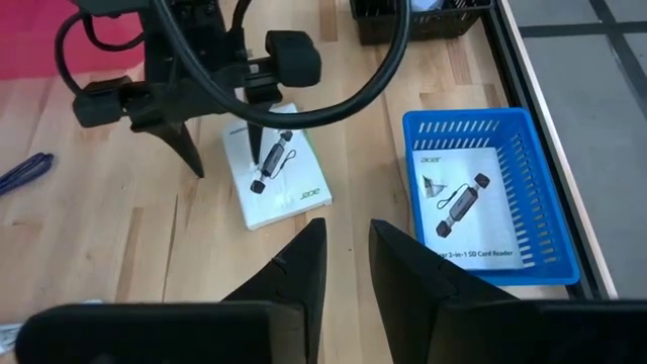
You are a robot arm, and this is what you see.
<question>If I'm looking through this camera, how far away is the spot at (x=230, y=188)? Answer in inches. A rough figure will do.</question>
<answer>Approximately 13 inches</answer>
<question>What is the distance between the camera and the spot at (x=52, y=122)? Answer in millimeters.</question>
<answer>Approximately 376 millimeters</answer>
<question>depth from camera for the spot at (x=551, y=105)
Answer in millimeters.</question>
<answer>Approximately 1294 millimeters</answer>
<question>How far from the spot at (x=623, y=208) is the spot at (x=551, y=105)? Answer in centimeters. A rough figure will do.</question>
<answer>Approximately 45 centimeters</answer>
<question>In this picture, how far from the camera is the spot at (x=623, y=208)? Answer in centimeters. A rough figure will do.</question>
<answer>Approximately 113 centimeters</answer>
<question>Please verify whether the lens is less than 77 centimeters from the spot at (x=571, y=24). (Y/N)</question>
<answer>N</answer>
